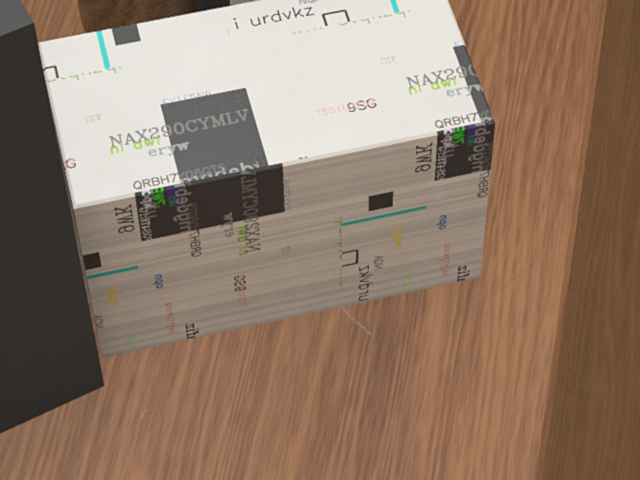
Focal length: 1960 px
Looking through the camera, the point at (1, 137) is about 501 mm away.
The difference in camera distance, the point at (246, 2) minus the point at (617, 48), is -1101 mm.
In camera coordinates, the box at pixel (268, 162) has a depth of 562 mm.
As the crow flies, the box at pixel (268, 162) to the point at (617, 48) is 1201 mm.
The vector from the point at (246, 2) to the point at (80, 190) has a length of 99 mm.
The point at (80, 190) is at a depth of 557 mm.
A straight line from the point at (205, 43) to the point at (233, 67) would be 13 mm long.
